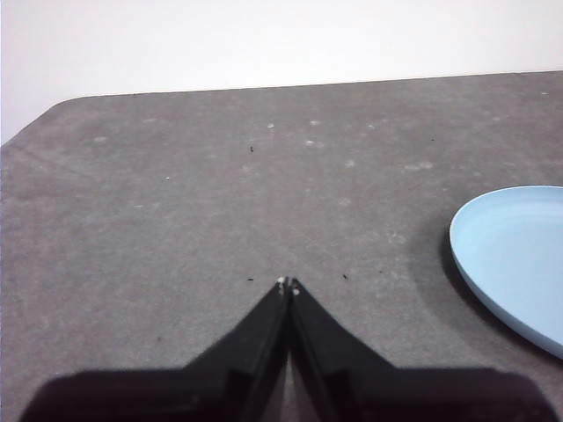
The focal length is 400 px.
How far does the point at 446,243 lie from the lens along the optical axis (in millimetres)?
341

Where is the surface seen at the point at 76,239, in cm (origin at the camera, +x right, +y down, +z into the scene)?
(-19.0, 2.5, 36.1)

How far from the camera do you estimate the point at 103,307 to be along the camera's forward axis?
290mm

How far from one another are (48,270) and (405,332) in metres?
0.280

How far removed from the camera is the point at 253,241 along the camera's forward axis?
352 millimetres

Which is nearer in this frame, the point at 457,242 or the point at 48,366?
the point at 48,366

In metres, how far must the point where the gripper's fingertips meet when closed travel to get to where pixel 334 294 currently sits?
0.178

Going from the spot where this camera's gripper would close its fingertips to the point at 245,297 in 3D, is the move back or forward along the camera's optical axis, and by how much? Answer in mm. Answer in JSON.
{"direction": "forward", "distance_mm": 171}

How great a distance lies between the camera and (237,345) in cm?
8.7

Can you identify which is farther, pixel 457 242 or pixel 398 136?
pixel 398 136

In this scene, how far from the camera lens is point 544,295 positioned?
285mm

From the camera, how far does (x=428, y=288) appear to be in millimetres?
297

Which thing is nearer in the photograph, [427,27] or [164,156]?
[164,156]

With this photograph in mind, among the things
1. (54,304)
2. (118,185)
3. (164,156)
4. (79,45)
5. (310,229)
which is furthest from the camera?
(79,45)

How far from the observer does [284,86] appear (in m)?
0.748

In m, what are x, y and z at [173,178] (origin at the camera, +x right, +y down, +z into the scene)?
(-0.131, -0.039, 0.456)

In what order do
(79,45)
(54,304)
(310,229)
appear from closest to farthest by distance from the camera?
(54,304)
(310,229)
(79,45)

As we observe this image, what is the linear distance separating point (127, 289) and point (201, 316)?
68 mm

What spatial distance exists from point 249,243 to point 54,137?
0.395 meters

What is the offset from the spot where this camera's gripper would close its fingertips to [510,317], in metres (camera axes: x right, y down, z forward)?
(0.136, 0.036, 0.125)

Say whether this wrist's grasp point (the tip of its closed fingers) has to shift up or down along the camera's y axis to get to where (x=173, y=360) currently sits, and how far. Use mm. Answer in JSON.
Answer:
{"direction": "down", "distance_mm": 63}

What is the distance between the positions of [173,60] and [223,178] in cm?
36.3

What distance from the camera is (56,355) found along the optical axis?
10.06 inches

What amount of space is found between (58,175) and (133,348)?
11.76 inches

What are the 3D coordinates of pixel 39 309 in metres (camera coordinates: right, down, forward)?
(-0.180, 0.070, 0.290)

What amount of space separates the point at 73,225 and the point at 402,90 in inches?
22.31

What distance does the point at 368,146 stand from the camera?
51.5 centimetres
